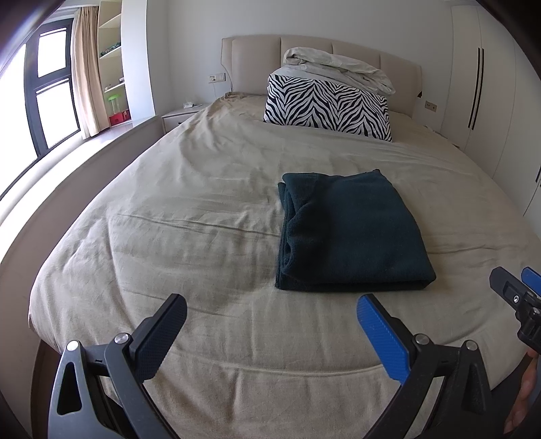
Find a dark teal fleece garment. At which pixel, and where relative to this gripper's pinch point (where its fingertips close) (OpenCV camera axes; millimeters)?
(348, 232), offset (119, -36, 170)

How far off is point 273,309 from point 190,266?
12.6cm

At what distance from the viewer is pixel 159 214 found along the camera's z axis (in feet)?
1.115

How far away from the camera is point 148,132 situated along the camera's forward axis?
1417 mm

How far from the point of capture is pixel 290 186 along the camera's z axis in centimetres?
35.0

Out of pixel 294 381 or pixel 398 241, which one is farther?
pixel 398 241

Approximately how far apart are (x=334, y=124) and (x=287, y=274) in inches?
29.87

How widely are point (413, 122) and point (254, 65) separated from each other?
1.411 m

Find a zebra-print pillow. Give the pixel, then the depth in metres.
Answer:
(328, 104), 0.728 metres

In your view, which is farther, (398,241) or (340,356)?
(398,241)

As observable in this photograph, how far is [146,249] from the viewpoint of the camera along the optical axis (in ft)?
0.924

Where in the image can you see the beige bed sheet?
[202, 209]

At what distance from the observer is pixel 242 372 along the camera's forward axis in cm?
17.3

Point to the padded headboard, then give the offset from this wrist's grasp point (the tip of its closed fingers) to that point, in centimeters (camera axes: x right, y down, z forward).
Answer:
[250,57], offset (-17.4, -155.3, 115.8)

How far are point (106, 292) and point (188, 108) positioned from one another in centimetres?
203.0

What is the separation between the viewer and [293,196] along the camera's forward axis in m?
0.328

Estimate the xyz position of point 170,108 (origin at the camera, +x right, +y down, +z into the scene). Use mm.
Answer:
(-1047, -1304, 1679)

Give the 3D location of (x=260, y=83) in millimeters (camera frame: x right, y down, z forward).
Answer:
(-88, -1306, 1447)

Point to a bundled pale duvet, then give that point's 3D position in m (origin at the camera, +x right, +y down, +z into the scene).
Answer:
[338, 68], at (0.339, -0.828, 0.744)

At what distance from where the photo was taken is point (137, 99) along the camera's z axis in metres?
1.367

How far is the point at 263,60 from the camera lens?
4.276 ft

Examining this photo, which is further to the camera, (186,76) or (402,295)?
(186,76)
